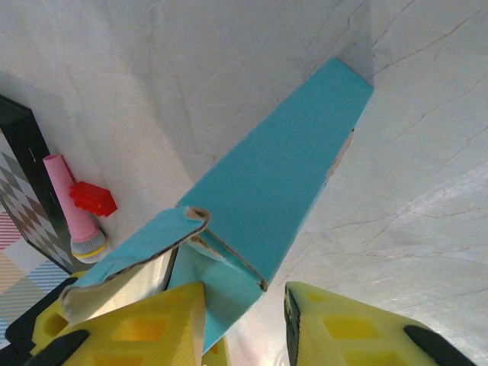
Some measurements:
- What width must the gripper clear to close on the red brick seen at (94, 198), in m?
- roughly 0.04 m
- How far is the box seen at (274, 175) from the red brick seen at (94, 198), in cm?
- roughly 34 cm
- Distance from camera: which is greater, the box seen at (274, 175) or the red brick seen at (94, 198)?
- the red brick
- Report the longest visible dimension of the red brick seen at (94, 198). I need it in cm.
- roughly 7 cm
